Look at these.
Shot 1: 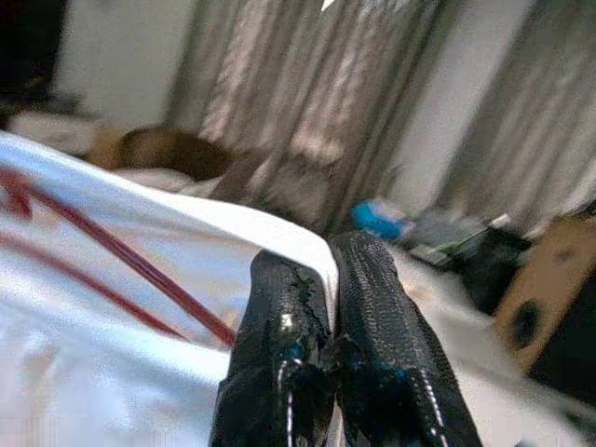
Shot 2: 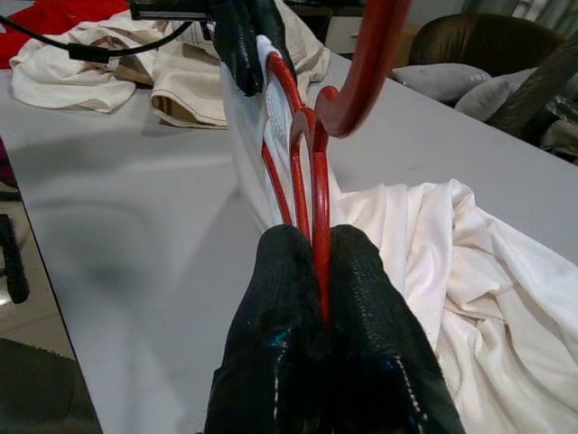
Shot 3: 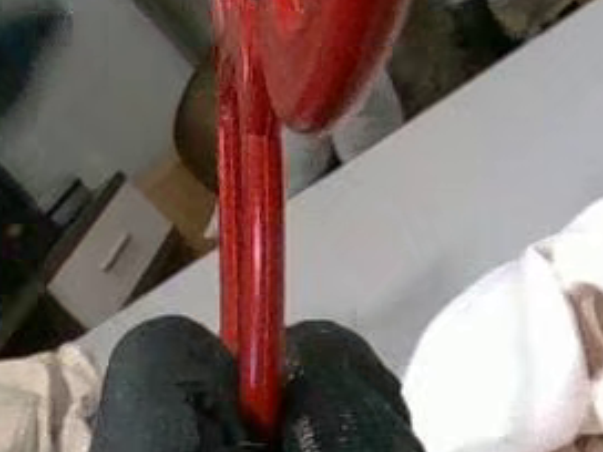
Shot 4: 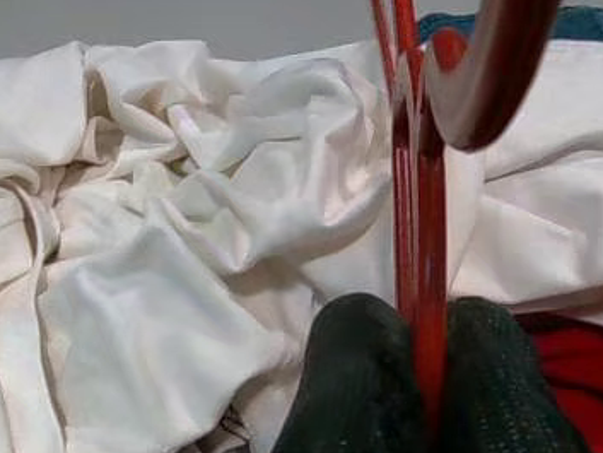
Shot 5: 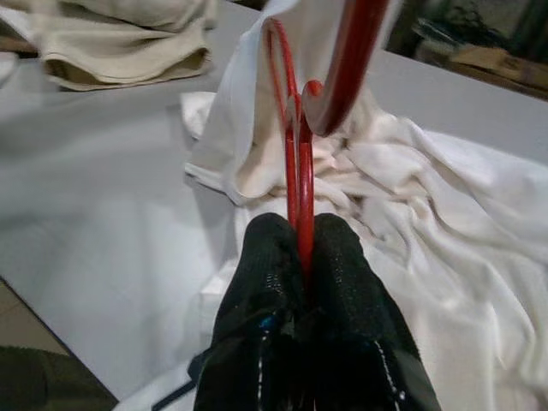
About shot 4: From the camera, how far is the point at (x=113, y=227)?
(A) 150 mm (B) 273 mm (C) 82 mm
(B)
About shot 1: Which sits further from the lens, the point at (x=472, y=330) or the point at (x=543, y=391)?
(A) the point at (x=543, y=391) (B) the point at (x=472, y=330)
(B)
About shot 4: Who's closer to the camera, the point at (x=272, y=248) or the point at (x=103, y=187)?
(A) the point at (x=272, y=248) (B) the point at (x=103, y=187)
(A)
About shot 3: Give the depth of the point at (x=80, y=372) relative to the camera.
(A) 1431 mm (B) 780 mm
(B)
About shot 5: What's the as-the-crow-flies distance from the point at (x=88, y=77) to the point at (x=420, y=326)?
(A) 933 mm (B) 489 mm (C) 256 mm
(B)
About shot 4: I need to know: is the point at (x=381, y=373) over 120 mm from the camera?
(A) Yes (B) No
(B)
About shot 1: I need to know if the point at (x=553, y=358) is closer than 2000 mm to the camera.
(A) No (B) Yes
(B)
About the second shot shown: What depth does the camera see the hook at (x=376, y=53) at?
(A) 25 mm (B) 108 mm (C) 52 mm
(C)
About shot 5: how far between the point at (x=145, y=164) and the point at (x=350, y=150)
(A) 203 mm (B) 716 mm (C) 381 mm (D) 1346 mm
(A)
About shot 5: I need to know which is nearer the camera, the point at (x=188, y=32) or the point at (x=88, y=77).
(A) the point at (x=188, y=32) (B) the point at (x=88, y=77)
(B)
